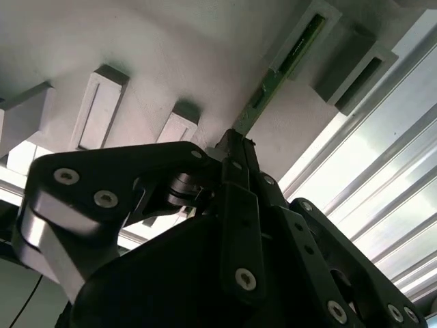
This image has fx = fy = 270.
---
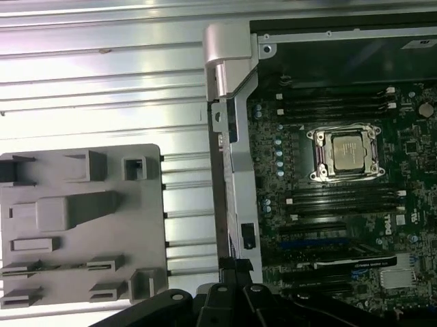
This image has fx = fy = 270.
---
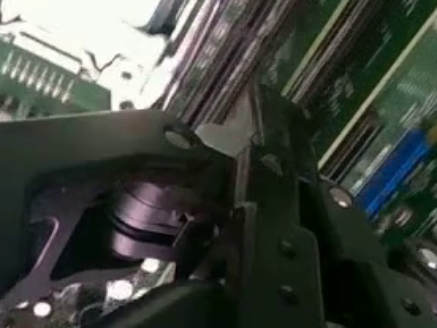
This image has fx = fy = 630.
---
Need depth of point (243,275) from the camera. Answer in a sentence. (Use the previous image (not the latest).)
Point (243,275) sits 5.5 in from the camera.

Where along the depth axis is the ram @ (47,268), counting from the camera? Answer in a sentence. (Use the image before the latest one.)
The estimated depth of the ram @ (47,268) from the camera is 14.1 in.

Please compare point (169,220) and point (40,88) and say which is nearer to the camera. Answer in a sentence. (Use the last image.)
Weighing point (169,220) against point (40,88) for camera distance, the nearer is point (169,220).

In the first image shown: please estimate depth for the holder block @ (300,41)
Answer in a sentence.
The holder block @ (300,41) lies at roughly 5.0 in from the camera.

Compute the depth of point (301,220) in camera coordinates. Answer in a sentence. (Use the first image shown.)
Point (301,220) has a depth from the camera of 4.0 in.

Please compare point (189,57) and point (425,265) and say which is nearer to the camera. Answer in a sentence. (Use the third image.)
Of point (189,57) and point (425,265), the shallower in depth is point (425,265).

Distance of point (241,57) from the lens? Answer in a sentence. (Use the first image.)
By my estimate, point (241,57) is 5.8 in from the camera.

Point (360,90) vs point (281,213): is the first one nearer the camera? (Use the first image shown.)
No.

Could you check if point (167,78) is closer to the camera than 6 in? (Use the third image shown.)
No.

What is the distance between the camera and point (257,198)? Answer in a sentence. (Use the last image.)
Relative to the camera, point (257,198) sits at a depth of 4.6 in.

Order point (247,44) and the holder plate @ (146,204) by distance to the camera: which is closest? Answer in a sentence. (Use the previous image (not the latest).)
Of point (247,44) and the holder plate @ (146,204), the lower depth value goes to point (247,44).

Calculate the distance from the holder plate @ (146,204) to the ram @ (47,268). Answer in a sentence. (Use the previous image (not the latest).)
The ram @ (47,268) lies at a distance from the holder plate @ (146,204) of about 6.1 in.

